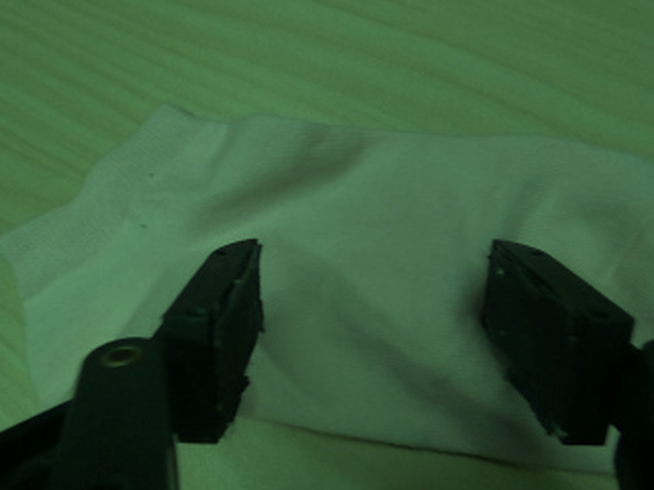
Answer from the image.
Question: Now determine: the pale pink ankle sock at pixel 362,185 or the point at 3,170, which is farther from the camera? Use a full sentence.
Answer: In terms of distance to the camera, between the pale pink ankle sock at pixel 362,185 and the point at 3,170 the larger belongs to the point at 3,170.

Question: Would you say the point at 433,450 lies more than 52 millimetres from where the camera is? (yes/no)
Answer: Yes.

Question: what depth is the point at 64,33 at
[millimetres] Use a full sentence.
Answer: Looking through the camera, the point at 64,33 is about 162 millimetres away.

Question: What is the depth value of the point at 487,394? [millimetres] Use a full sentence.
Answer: The distance between the lens and the point at 487,394 is 104 millimetres.

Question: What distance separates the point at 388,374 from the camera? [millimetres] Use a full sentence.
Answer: The photo places the point at 388,374 at a depth of 109 millimetres.

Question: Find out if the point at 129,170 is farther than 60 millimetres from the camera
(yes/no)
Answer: Yes.

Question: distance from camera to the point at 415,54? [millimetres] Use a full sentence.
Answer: The distance from the camera to the point at 415,54 is 137 millimetres.

